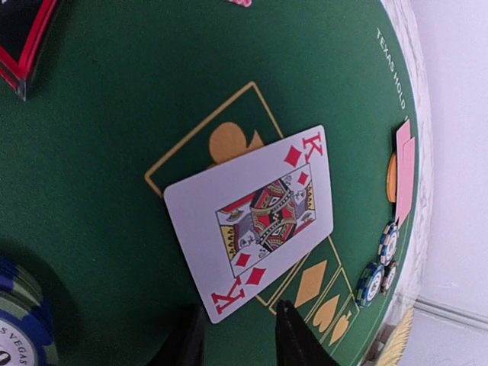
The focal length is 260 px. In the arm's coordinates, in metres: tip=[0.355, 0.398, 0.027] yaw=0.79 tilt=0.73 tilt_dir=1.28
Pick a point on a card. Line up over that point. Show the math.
Card: at (248, 216)
Going straight down, the gripper lands at: (224, 302)
Gap right in the image ≈ 0.012 m
Gap up in the image ≈ 0.036 m
Image right, in the arm's axes = (cos(yaw), sin(yaw)) = (cos(0.79), sin(0.79)) = (0.704, 0.710)
Image up, in the arm's axes = (-sin(yaw), cos(yaw)) = (-0.710, 0.704)
Move = gap right · image right + gap up · image up = 0.012 · (0.704, 0.710) + 0.036 · (-0.710, 0.704) = (-0.017, 0.034) m
New position = tip + move = (0.355, 0.398) + (-0.017, 0.034) = (0.338, 0.432) m
Distance to move = √((-0.017)² + 0.034²) = 0.038 m
Lined up before moving (within 0.02 m)? 0.038 ≥ 0.02, so no
